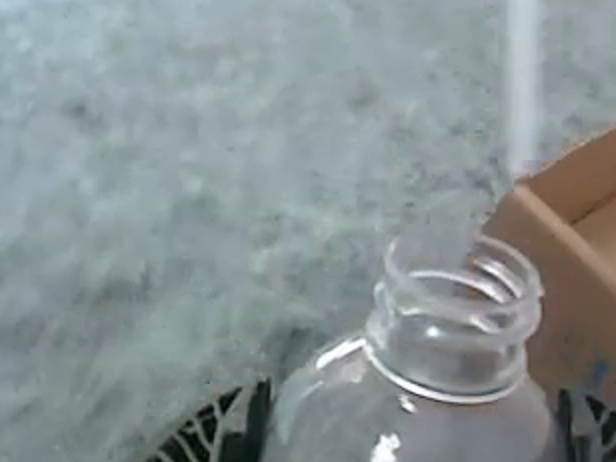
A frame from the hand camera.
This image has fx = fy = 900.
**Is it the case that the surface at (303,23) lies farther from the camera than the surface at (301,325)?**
Yes.

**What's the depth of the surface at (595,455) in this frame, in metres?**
0.109 meters.

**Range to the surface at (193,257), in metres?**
0.295 meters.

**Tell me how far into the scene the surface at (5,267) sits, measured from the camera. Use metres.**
0.280 meters.

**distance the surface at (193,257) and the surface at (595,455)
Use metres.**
0.200 meters.

